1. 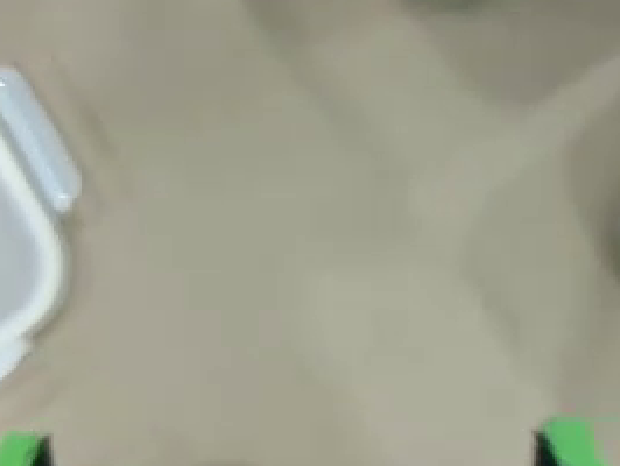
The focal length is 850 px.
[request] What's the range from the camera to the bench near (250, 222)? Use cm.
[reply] around 32.8 cm
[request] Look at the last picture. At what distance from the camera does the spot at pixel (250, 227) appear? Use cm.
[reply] around 32.8 cm
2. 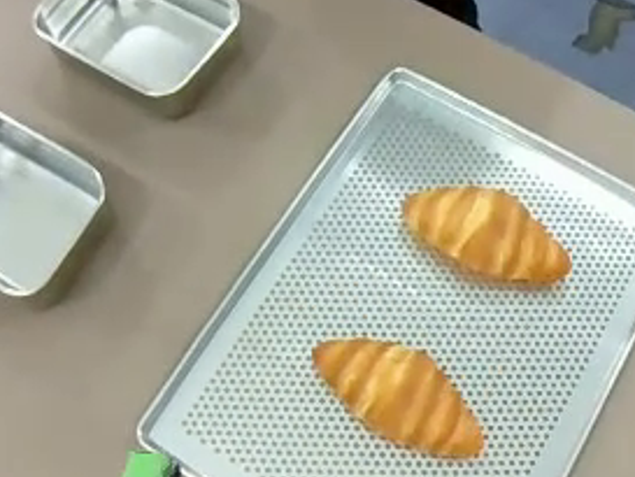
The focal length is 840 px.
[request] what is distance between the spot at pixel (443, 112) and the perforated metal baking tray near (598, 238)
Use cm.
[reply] around 18.1 cm
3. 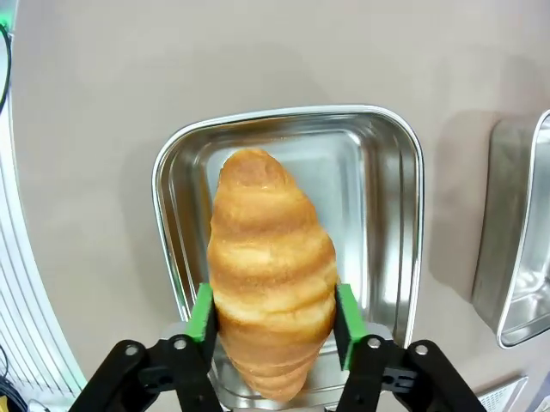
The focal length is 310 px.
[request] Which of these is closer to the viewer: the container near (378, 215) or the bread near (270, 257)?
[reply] the bread
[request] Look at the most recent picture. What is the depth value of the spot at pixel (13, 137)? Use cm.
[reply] around 17.0 cm
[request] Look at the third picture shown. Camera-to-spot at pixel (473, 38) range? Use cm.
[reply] around 16.9 cm
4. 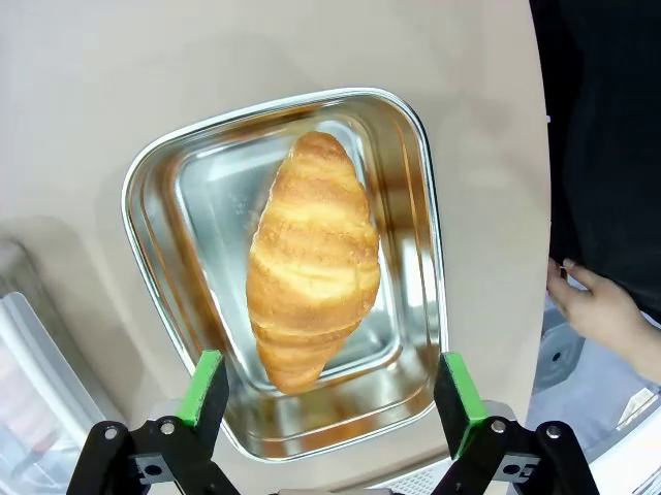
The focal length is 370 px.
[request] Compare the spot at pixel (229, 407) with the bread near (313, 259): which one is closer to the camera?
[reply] the bread near (313, 259)
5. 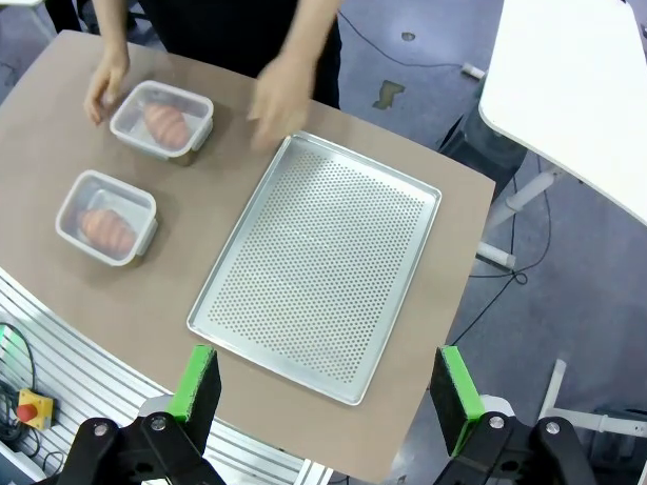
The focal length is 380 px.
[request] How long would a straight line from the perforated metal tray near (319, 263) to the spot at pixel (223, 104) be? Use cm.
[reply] around 37.5 cm
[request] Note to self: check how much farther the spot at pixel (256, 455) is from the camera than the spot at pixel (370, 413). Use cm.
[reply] around 8.9 cm
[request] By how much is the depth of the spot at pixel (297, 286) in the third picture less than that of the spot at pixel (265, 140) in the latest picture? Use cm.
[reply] 50.1 cm
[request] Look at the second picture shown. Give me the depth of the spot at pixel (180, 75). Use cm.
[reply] around 79.0 cm
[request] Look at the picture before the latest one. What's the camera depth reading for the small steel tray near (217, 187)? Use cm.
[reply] around 18.6 cm
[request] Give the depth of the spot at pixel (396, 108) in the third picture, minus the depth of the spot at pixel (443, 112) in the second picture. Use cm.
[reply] -57.1 cm
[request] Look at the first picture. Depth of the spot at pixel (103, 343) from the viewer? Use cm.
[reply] around 32.7 cm
